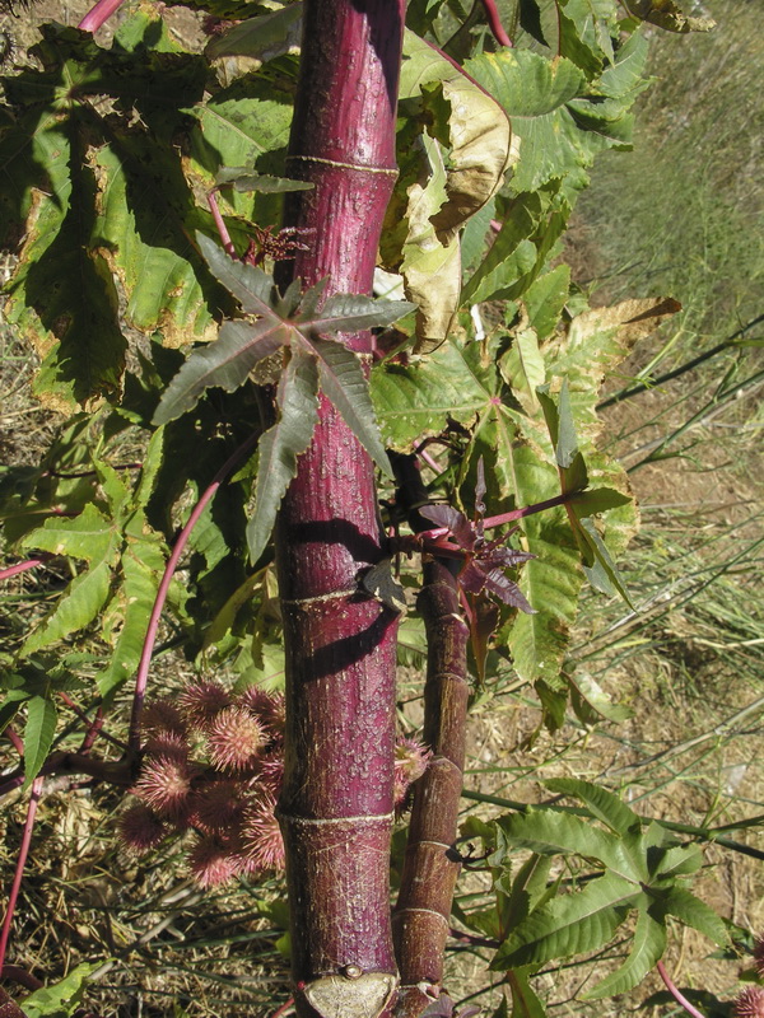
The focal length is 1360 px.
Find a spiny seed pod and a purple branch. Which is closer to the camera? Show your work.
Spiny seed pod: pixel (262, 837), depth ≈ 47.8 cm
Purple branch: pixel (166, 587), depth ≈ 54.4 cm
Compare the depths: 47.8 < 54.4
Answer: spiny seed pod
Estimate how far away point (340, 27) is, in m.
0.406
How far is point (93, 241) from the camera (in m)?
0.510
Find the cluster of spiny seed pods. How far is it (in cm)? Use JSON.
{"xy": [222, 779], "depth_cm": 51.4}
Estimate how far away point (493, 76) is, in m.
0.519
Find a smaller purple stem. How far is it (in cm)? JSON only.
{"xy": [222, 225], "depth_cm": 45.5}
